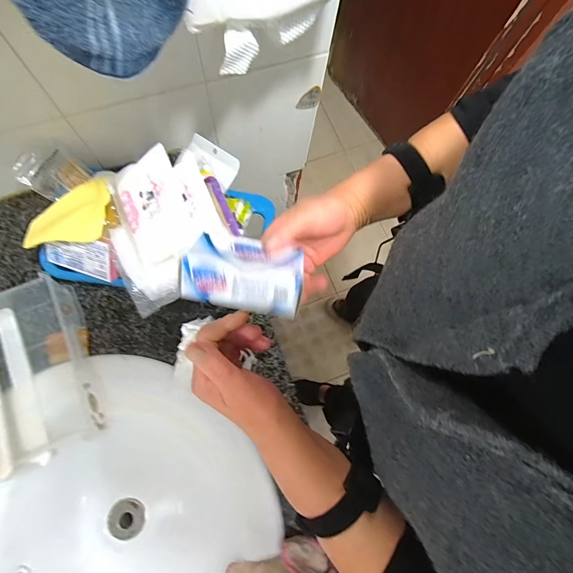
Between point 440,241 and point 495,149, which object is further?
point 440,241

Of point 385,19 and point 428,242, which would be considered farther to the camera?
point 385,19

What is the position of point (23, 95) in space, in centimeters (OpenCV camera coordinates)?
(-33.7, -24.5, 42.6)

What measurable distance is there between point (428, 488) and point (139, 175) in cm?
43.6

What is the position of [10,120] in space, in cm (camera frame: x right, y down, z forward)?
(-36.7, -22.0, 44.0)

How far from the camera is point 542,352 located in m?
0.147

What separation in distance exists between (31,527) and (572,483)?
2.128ft

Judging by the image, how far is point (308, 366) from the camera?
4.078 ft

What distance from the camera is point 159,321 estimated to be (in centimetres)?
51.0

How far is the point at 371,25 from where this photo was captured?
47.36 inches

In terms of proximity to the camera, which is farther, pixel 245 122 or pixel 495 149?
pixel 245 122

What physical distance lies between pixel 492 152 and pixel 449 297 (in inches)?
3.54

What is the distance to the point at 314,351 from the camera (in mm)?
1264

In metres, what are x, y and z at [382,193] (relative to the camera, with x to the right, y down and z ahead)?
(0.097, -0.094, 0.334)

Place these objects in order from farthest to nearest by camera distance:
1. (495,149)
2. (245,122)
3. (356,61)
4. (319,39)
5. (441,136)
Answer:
(356,61) > (245,122) > (319,39) > (441,136) > (495,149)

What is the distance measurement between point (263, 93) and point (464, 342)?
537 mm

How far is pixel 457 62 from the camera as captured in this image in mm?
1255

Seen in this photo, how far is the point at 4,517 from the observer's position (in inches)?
18.35

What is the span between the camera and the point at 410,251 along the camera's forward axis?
259mm

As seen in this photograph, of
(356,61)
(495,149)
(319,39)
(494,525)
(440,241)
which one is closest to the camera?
(494,525)

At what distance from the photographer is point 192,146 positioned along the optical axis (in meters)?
0.480

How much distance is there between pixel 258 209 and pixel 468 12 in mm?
1151

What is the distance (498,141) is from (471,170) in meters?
0.021
